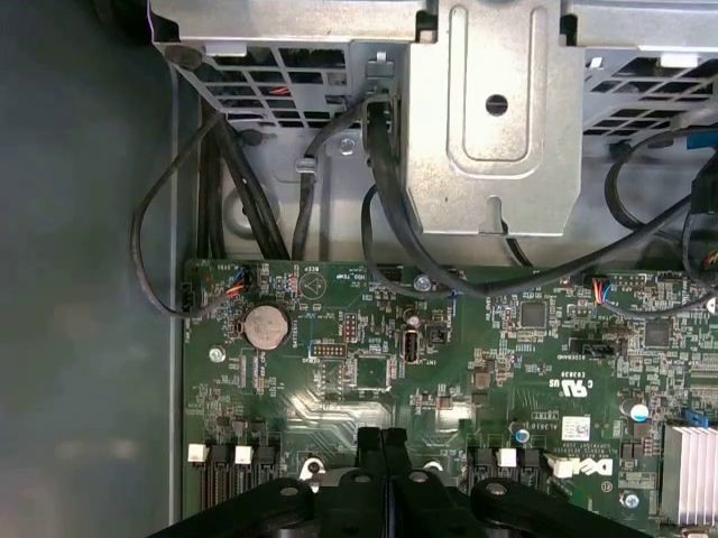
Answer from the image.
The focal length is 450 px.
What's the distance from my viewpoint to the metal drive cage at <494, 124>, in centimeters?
About 12.1 centimeters.

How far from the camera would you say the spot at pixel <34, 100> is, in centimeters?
It's about 11.1 centimeters away.

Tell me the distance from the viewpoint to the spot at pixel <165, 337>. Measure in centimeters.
Around 19.5 centimeters.

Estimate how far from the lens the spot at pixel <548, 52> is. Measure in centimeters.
About 12.1 centimeters.

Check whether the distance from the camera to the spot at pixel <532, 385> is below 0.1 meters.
Nope

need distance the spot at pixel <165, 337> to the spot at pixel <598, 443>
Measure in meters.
~0.204 meters

